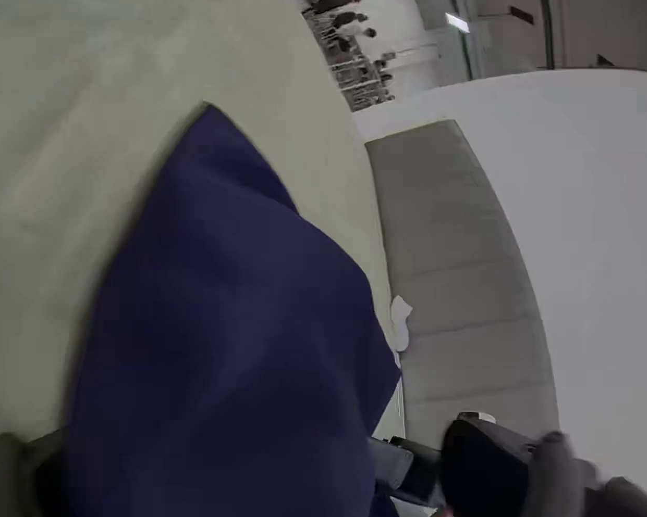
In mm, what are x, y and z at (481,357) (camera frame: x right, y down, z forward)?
(372, 218, 606)

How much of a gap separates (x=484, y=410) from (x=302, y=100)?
69.0 centimetres

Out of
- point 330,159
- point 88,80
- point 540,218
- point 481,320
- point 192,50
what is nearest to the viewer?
point 88,80

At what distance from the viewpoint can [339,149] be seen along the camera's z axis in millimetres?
538

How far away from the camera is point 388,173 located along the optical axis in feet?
3.270

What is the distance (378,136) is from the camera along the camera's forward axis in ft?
3.681

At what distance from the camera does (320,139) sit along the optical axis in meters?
0.411

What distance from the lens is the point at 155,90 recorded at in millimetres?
116

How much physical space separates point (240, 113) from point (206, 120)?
5.4cm

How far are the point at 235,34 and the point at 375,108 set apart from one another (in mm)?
1431

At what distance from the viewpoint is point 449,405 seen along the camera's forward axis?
581 mm

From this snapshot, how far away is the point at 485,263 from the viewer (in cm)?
71.0

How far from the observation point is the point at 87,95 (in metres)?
0.079

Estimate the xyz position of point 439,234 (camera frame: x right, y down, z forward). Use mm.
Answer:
(327, -73, 805)

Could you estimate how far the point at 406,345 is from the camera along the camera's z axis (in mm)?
657

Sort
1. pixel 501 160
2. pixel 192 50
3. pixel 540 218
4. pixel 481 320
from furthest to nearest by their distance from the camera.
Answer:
pixel 501 160, pixel 540 218, pixel 481 320, pixel 192 50

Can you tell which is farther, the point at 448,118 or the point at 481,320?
the point at 448,118

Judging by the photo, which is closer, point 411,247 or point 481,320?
point 481,320

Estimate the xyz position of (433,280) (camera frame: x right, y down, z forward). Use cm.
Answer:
(28.9, 5.3, 74.6)

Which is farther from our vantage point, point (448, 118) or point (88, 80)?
point (448, 118)

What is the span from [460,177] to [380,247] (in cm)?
38.3

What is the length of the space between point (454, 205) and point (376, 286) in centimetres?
43.5

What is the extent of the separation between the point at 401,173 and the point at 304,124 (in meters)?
0.700
